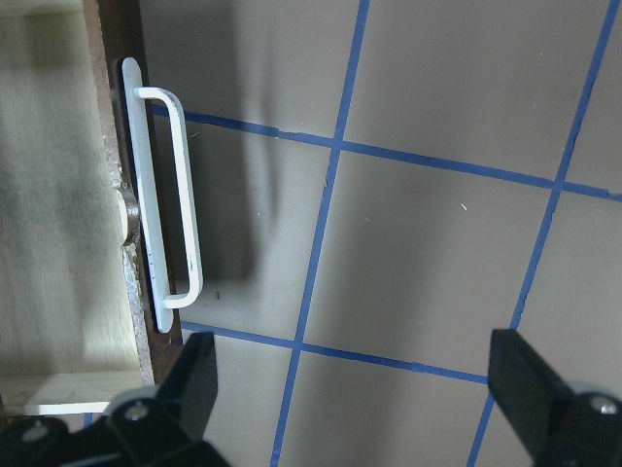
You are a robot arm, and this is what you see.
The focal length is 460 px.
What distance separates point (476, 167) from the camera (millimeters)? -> Approximately 478 millimeters.
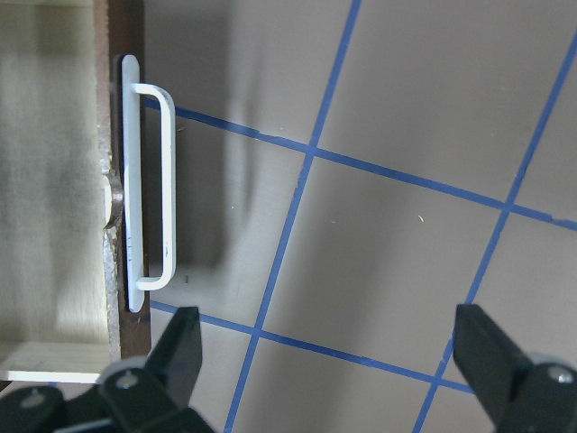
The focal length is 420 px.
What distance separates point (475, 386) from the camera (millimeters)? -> Approximately 130 millimeters.
